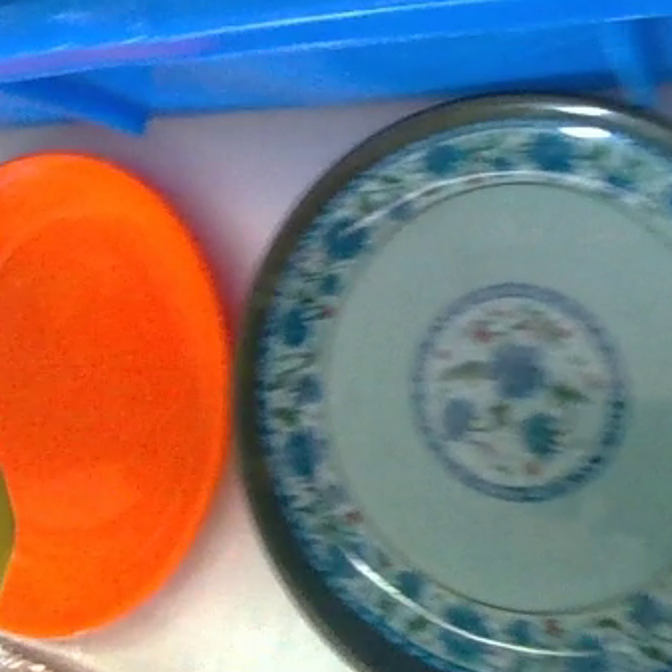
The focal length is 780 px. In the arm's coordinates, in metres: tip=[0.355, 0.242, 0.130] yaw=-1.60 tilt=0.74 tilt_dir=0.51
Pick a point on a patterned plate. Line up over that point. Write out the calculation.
Patterned plate: at (543, 392)
Spot straight below the gripper: (545, 424)
Error right in the picture ≈ 0.000 m
Error up in the picture ≈ 0.008 m
Picture right, in the arm's axes = (cos(yaw), sin(yaw)) = (cos(-1.60), sin(-1.60)) = (-0.029, -1.000)
Picture up, in the arm's axes = (-sin(yaw), cos(yaw)) = (1.000, -0.029)
Move = error right × picture right + error up × picture up = 0.000 × (-0.029, -1.000) + 0.008 × (1.000, -0.029) = (0.008, 0.000) m
Target = tip + move = (0.355, 0.242) + (0.008, 0.000) = (0.363, 0.242) m
Distance to move = √(0.008² + 0.000²) = 0.008 m
Lined up already (within 0.02 m)? 0.008 < 0.02, so yes
